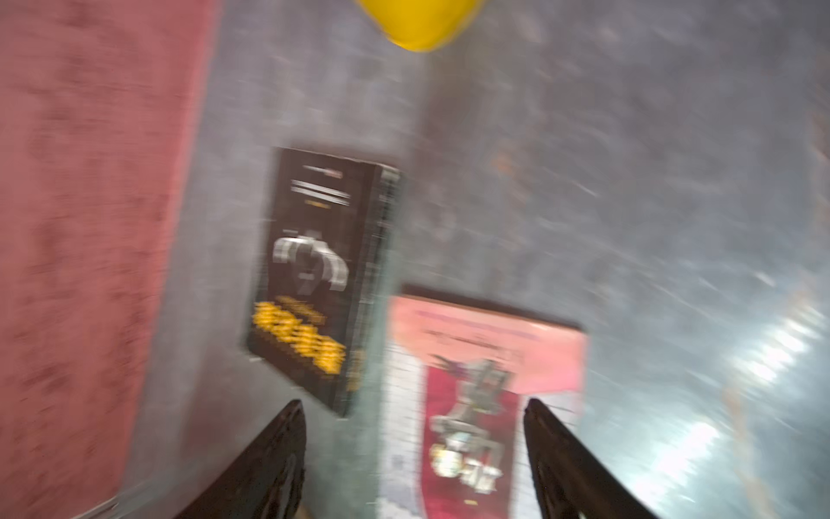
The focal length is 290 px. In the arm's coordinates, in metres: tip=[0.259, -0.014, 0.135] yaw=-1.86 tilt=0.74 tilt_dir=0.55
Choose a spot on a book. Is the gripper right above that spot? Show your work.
Book: pixel (335, 195)
Where the gripper would land: (510, 338)
Offset right in the image: about -0.151 m
Offset up in the image: about 0.100 m
Image right, in the arm's axes = (cos(yaw), sin(yaw)) = (cos(-1.86), sin(-1.86)) = (-0.285, -0.958)
Image up, in the arm's axes = (-sin(yaw), cos(yaw)) = (0.958, -0.285)
Move = offset right * image right + offset up * image up = -0.151 * (-0.285, -0.958) + 0.100 * (0.958, -0.285) = (0.139, 0.116) m
New position = tip + move = (0.259, -0.014) + (0.139, 0.116) = (0.398, 0.102) m
Length of the move = sqrt(0.139^2 + 0.116^2) = 0.181 m
Lined up (within 0.02 m)? 0.181 >= 0.02, so no
